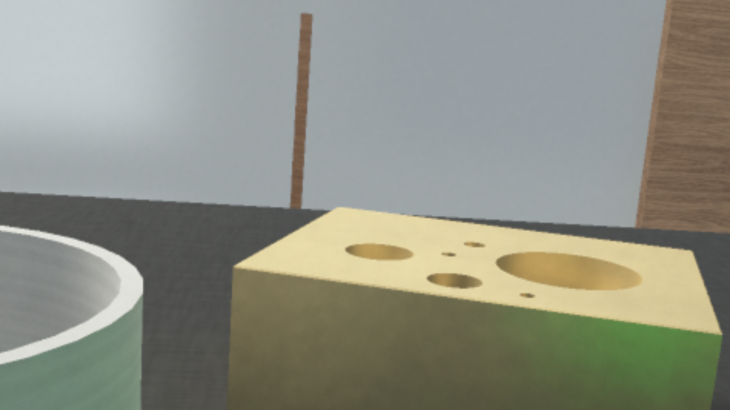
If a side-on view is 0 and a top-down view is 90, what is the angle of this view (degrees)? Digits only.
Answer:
11
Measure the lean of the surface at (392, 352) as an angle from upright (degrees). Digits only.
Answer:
0
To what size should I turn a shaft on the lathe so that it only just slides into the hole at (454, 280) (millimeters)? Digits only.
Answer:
16
